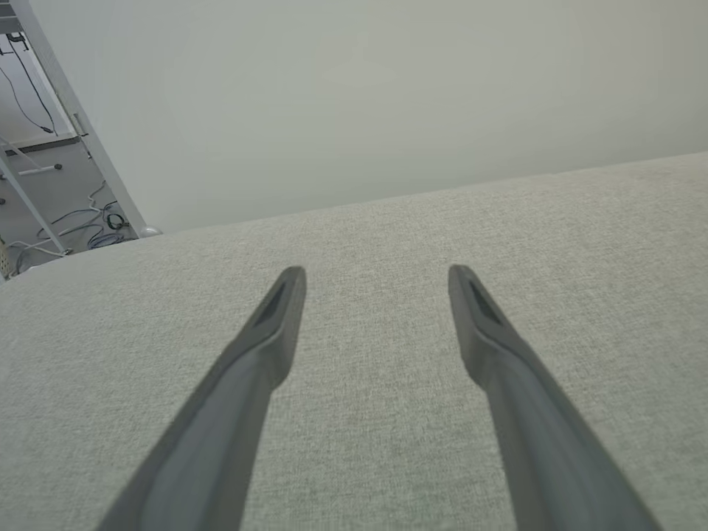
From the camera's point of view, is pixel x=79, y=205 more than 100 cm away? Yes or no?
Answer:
Yes.
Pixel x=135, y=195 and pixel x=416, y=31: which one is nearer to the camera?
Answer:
pixel x=416, y=31
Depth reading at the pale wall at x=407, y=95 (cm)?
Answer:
51.6
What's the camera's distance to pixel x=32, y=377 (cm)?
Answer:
23.9
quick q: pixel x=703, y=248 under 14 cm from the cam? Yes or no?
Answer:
No.
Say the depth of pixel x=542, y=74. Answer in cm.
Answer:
48.7
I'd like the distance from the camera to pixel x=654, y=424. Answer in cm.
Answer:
14.9
